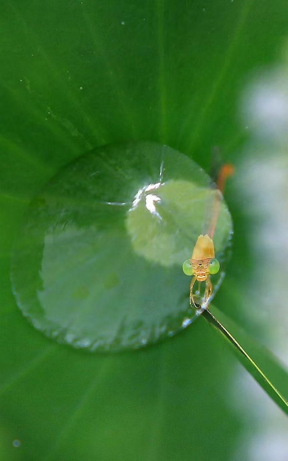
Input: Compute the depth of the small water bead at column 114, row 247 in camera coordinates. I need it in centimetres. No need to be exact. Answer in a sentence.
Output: Looking through the camera, the small water bead at column 114, row 247 is about 7 cm away.
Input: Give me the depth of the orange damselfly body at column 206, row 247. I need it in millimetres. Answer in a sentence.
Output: The estimated depth of the orange damselfly body at column 206, row 247 from the camera is 70 mm.
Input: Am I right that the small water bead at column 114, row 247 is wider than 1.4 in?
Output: No.
